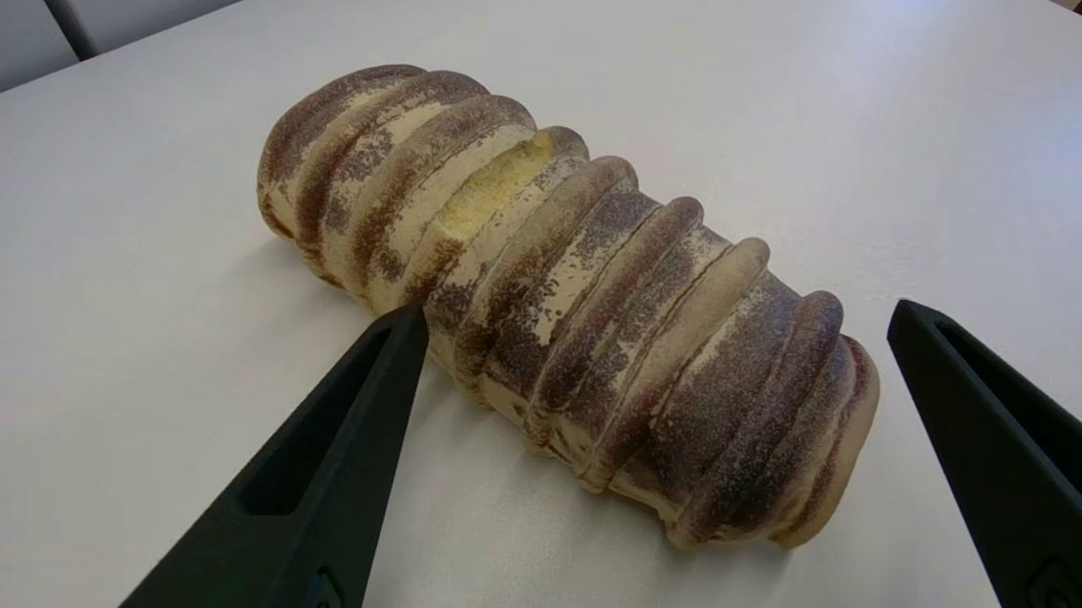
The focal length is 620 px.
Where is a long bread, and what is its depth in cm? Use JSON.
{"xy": [573, 299], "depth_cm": 12.2}
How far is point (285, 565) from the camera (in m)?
0.066
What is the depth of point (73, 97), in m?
0.182
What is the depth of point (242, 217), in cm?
16.9
